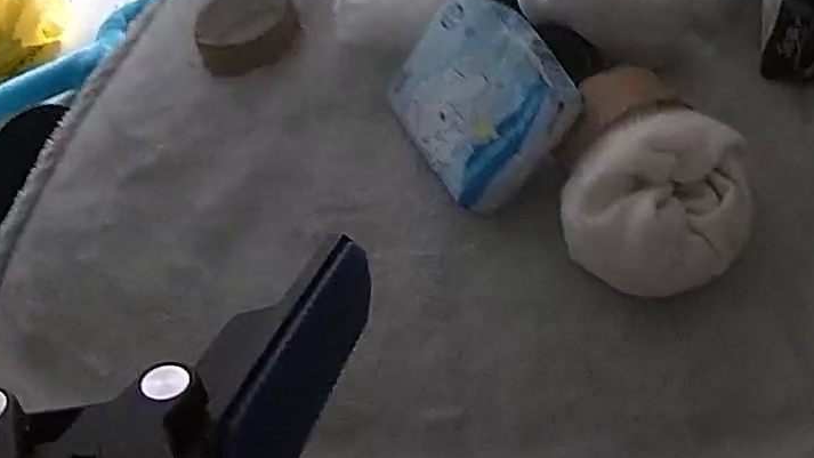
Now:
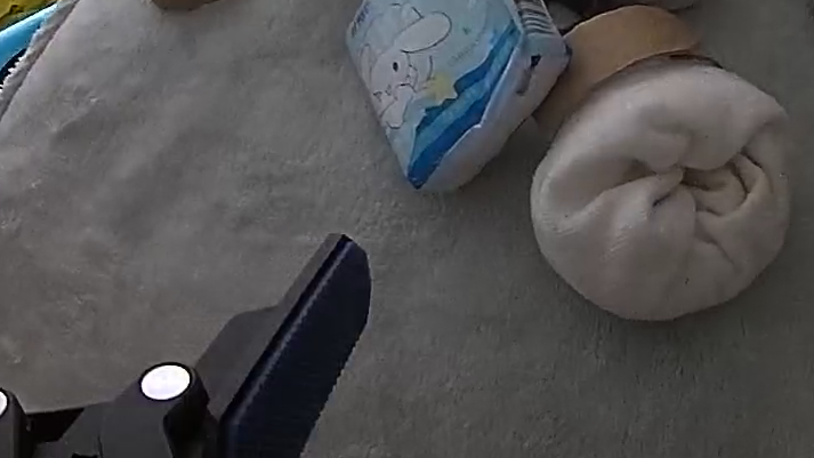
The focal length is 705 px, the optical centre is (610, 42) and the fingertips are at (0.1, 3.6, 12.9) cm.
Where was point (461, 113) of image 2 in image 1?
[502, 149]
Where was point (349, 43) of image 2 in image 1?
[392, 99]
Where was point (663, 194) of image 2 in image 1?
[662, 200]
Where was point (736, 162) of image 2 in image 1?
[711, 177]
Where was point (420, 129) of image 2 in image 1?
[469, 163]
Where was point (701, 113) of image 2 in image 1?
[685, 139]
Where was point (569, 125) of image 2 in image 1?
[585, 154]
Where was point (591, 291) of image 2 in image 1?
[611, 276]
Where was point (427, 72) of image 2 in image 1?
[471, 119]
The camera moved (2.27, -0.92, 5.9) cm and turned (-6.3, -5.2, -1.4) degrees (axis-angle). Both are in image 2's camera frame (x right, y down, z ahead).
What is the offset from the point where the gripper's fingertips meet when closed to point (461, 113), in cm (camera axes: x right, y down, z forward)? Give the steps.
Match in image 1: (502, 149)
Lens distortion: small
Corrected for the turn = (502, 149) rotated by (6.3, 5.2, 1.4) degrees = (566, 68)
Parallax in x = 566 - 461 = 105 px
Pixels from centre = 566 - 610 = -44 px
Depth = (focal length * move right - pixels from centre * move ahead) / parallax = (705 * 2.27 - (-44) * 5.9) / 105 = (1600.35 - (-259.6)) / 105 = 1859.95 / 105 = 17.7 cm
Right of the camera = (x - centre x) * depth / focal length = (461 - 610) * 17.7 / 705 = -3.7 cm
Down from the camera = (y - centre y) * depth / focal length = (113 - 42) * 17.7 / 705 = 1.8 cm
From the fingertips = (right, down, depth) - fingertips = (-3.7, 1.8, 17.7) - (0.1, 3.6, 12.9) = (-3.8, -1.8, 4.8) cm
Would closing now pinch that exact spot? no
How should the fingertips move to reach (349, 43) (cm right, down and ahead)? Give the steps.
Match in image 1: (392, 99)
Lens distortion: small
Corrected for the turn = (392, 99) rotated by (6.3, 5.2, 1.4) degrees = (461, 16)
Parallax in x = 461 - 349 = 112 px
Pixels from centre = 461 - 610 = -149 px
Depth = (focal length * move right - pixels from centre * move ahead) / parallax = (705 * 2.27 - (-149) * 5.9) / 112 = (1600.35 - (-879.1)) / 112 = 2479.45 / 112 = 22.1 cm
Right of the camera ~ -8.6 cm
Down from the camera ~ 0.0 cm
From the fingertips = (right, down, depth) - fingertips = (-8.6, 0.0, 22.1) - (0.1, 3.6, 12.9) = (-8.7, -3.6, 9.2) cm
Would closing now pinch that exact spot? no
